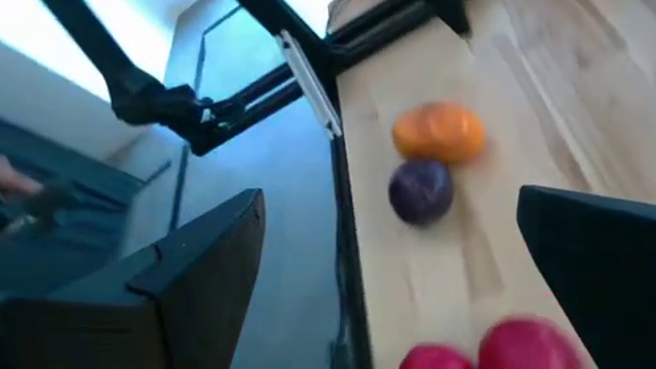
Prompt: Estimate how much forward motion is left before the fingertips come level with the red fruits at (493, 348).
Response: Ignoring sideways offset, the red fruits at (493, 348) is ahead of the fingertips along the approach axis by 12.1 cm.

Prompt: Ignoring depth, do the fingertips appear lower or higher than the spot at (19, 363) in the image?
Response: The fingertips are higher in the image.

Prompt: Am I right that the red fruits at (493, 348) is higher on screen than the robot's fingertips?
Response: No.

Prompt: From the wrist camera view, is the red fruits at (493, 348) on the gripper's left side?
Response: No.

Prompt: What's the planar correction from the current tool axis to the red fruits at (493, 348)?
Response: To line the gripper up with the red fruits at (493, 348) in its own frame, it should move 8.4 cm right and 18.1 cm down.

